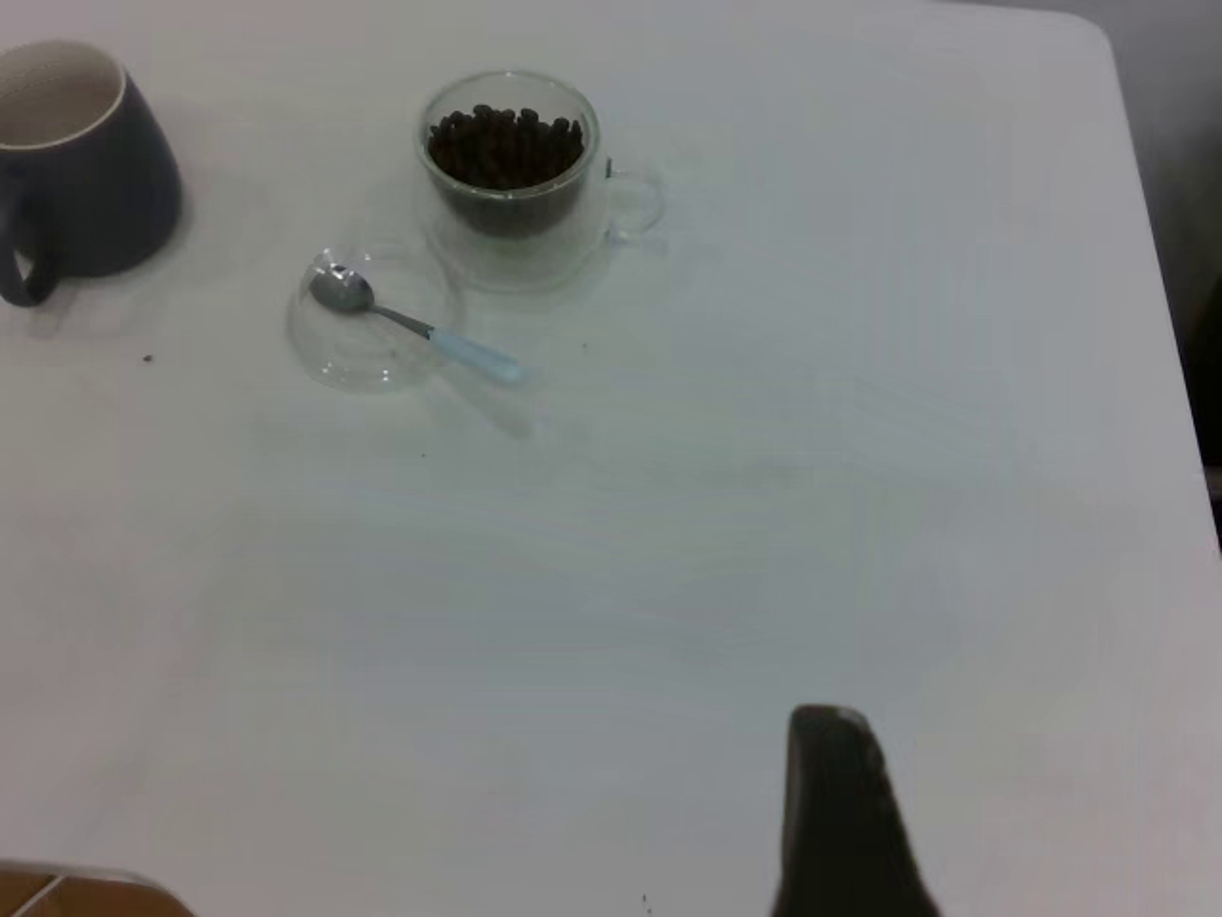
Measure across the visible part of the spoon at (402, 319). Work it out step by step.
Physical size ≈ 12.2 cm
Edges: (315, 276), (521, 379)
Apparent size = √((521 - 315)² + (379 - 276)²) = 230 px
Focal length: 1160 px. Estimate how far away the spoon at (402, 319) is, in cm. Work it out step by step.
Depth = focal length · physical size / apparent size = 1160 · 12.2 / 230 = 61.5 cm
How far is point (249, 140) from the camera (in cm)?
65.1
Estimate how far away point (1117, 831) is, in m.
0.459
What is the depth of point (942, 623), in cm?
50.4
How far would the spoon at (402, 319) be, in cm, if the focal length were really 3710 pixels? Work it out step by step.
Depth = focal length · physical size / apparent size = 3710 · 12.2 / 230 = 196.8 cm
